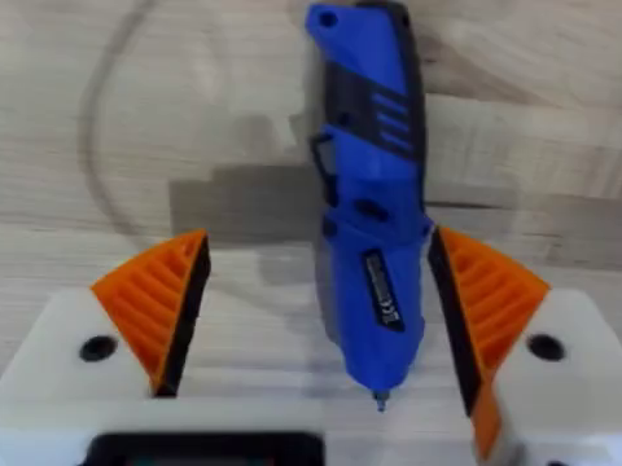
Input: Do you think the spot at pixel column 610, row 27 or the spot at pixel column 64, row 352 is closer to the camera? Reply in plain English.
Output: Comparing how far the spot at pixel column 610, row 27 and the spot at pixel column 64, row 352 are from the camera, the nearer is the spot at pixel column 64, row 352.
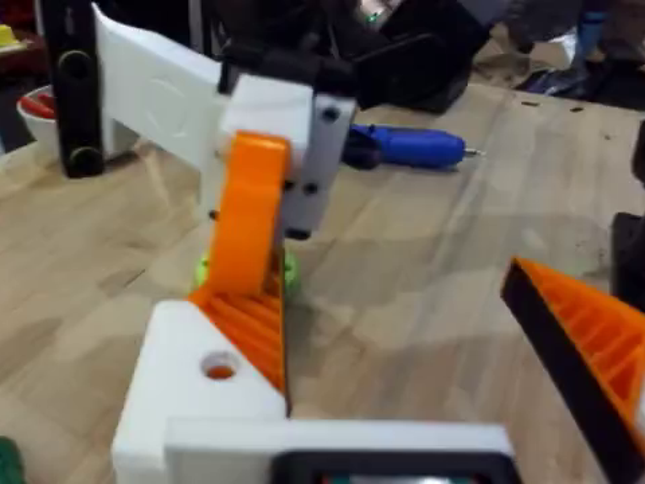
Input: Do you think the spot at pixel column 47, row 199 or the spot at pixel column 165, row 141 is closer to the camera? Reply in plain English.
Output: Comparing how far the spot at pixel column 47, row 199 and the spot at pixel column 165, row 141 are from the camera, the nearer is the spot at pixel column 165, row 141.
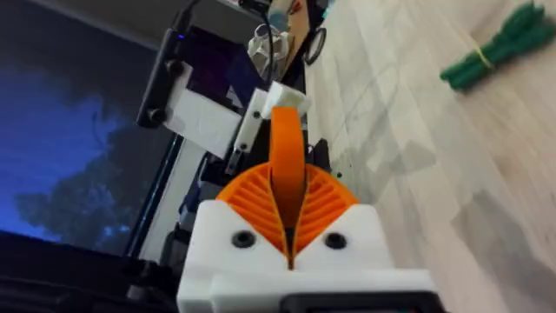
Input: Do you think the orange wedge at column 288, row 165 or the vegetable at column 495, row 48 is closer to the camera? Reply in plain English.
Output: Comparing how far the orange wedge at column 288, row 165 and the vegetable at column 495, row 48 are from the camera, the nearer is the orange wedge.
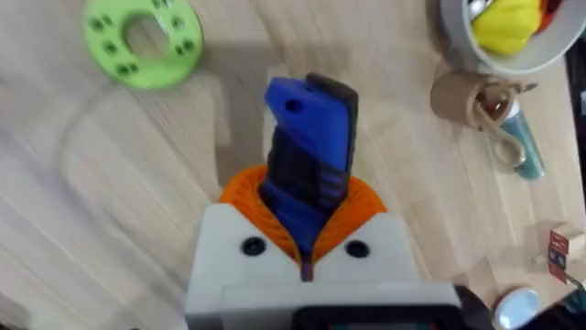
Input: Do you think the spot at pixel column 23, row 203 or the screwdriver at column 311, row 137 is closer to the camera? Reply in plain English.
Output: Comparing how far the spot at pixel column 23, row 203 and the screwdriver at column 311, row 137 are from the camera, the nearer is the screwdriver at column 311, row 137.
